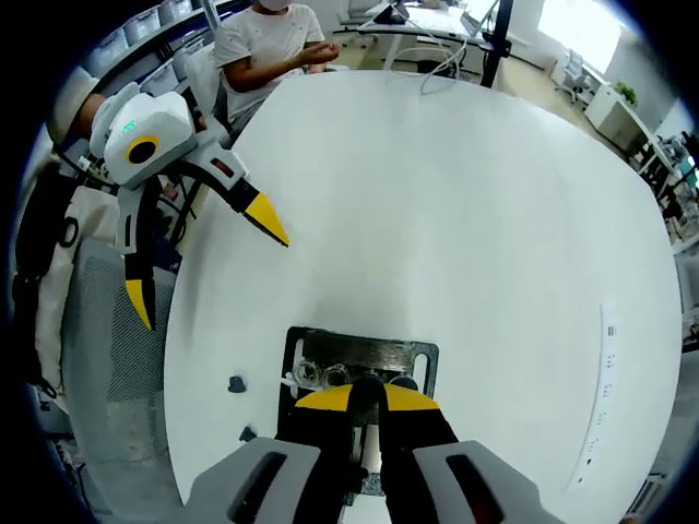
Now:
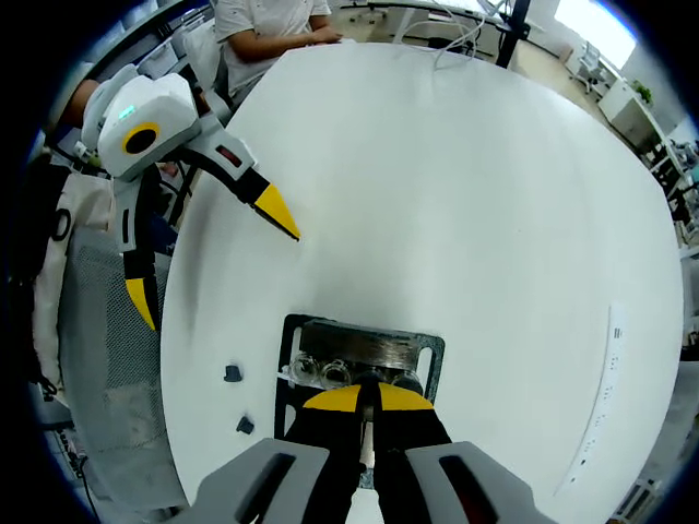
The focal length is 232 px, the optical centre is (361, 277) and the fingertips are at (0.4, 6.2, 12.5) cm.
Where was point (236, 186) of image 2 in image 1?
[229, 195]
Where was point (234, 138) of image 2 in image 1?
[228, 152]
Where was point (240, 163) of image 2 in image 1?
[233, 173]
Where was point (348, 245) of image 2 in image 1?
[343, 259]
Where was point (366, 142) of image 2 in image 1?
[357, 163]
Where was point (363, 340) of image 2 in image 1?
[361, 345]
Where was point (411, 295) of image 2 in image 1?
[404, 304]
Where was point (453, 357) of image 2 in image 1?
[448, 362]
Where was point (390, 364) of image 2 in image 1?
[387, 366]
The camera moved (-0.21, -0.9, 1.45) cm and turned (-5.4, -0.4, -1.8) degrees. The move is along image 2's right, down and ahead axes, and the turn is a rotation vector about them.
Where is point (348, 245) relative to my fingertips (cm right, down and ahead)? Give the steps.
Same point in image 1: (343, 259)
Lens distortion: small
With the camera's turn undone = (343, 259) rotated by (5.4, 0.4, 1.8) degrees = (345, 236)
Parallax in y = 236 − 245 = -9 px, too small to triangulate
Estimated depth ≈ 20.7 cm
Right of the camera = (x − centre x) × depth / focal length = (348 − 361) × 20.7 / 232 = -1.2 cm
Down from the camera = (y − centre y) × depth / focal length = (245 − 277) × 20.7 / 232 = -2.9 cm
Offset = (right, down, depth) − fingertips = (-1.2, -2.9, 20.7) − (0.4, 6.2, 12.5) = (-1.6, -9.1, 8.2) cm
Between the fingers? no
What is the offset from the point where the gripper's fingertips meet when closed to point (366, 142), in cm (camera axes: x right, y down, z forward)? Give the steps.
Same point in image 1: (357, 163)
Lens distortion: too large to triangulate
Estimated depth ≈ 22.7 cm
Right of the camera ≈ 0.6 cm
Down from the camera ≈ -15.0 cm
Offset = (right, down, depth) − fingertips = (0.6, -15.0, 22.7) − (0.4, 6.2, 12.5) = (0.2, -21.2, 10.2) cm
Between the fingers? no
